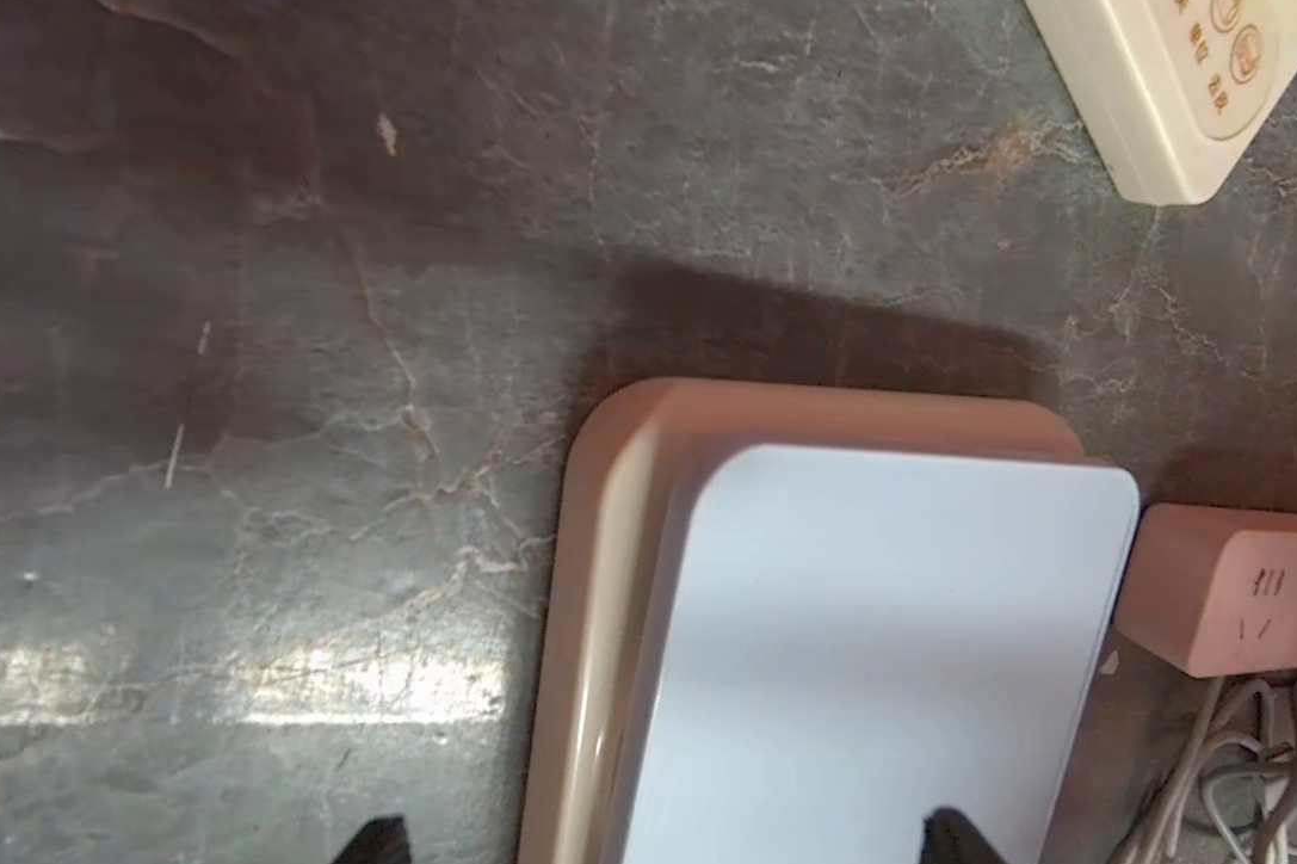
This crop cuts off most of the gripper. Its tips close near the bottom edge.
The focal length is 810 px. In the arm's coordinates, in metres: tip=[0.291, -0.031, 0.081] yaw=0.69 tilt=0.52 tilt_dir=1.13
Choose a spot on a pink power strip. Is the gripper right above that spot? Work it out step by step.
Pink power strip: at (1241, 586)
Spot straight below the gripper: (494, 588)
Error right in the image: about 0.215 m
Error up in the image: about -0.037 m
Image right, in the arm's axes = (cos(yaw), sin(yaw)) = (cos(0.69), sin(0.69)) = (0.771, 0.637)
Image up, in the arm's axes = (-sin(yaw), cos(yaw)) = (-0.637, 0.771)
Move = error right * image right + error up * image up = 0.215 * (0.771, 0.637) + (-0.037) * (-0.637, 0.771) = (0.189, 0.108) m
Target = tip + move = (0.291, -0.031) + (0.189, 0.108) = (0.480, 0.077) m
Distance to move = sqrt(0.189^2 + 0.108^2) = 0.218 m
Lined up (within 0.02 m)? 0.218 >= 0.02, so no
